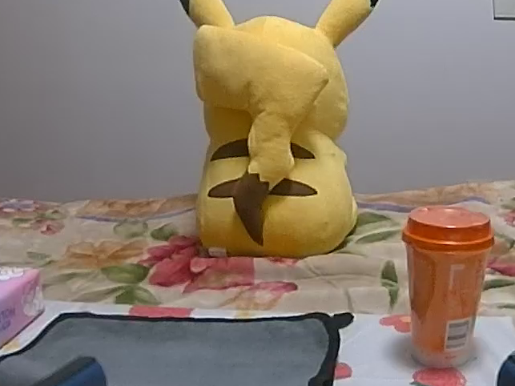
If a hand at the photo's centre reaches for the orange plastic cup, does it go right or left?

Right

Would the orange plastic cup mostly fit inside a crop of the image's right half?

Yes

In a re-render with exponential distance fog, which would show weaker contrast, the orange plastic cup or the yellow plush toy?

The yellow plush toy

